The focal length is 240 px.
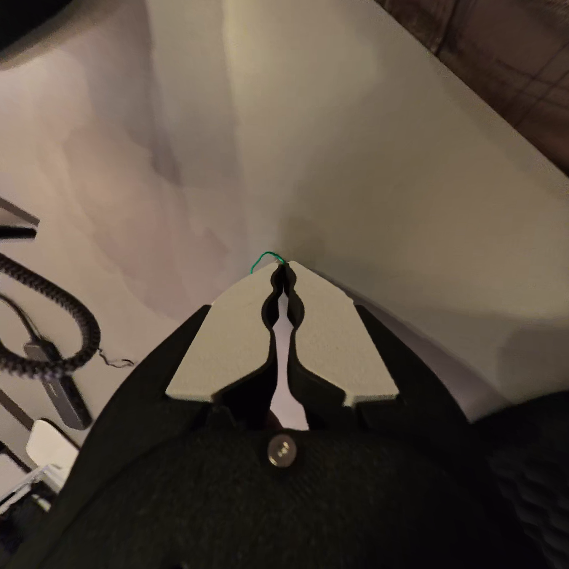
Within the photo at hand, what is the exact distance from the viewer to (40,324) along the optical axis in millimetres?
258

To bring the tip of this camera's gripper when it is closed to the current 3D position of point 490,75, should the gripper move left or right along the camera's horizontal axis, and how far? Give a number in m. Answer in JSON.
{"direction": "right", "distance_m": 0.077}

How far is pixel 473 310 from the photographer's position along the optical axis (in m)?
0.120

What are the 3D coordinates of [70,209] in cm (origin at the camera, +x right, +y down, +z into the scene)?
(-16.8, -5.9, 18.7)

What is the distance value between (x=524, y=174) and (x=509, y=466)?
142 millimetres

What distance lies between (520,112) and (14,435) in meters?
0.708

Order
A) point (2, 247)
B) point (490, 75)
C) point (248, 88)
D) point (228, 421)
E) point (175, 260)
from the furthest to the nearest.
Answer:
point (2, 247), point (175, 260), point (248, 88), point (490, 75), point (228, 421)

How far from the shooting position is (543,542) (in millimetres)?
128

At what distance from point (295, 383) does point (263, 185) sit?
10.5cm

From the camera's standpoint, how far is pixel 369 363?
2.80 inches

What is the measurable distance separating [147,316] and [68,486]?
169 millimetres

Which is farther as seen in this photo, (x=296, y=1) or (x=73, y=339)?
(x=73, y=339)

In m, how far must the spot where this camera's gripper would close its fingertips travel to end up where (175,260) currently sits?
0.083

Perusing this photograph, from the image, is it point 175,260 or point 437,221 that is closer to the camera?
point 437,221

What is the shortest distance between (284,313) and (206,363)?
8.8 centimetres

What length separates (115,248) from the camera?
0.185 meters

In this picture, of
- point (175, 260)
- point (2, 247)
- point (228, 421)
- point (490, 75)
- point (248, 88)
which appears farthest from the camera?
point (2, 247)

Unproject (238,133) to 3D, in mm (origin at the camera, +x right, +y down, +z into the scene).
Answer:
(-25, -81, 128)

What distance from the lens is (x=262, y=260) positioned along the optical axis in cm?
14.9

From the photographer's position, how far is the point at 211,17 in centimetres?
11.4

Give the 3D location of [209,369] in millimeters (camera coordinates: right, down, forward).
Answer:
(-22, 25, 69)

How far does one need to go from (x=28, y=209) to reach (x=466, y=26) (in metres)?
0.305

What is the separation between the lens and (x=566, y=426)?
0.111 meters

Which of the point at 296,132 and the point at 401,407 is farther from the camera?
the point at 296,132

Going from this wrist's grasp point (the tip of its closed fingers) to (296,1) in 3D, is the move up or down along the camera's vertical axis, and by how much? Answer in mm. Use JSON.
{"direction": "up", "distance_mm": 110}

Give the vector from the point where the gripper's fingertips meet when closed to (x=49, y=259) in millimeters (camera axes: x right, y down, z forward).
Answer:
(-213, -12, 73)

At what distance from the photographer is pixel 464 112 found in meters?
0.097
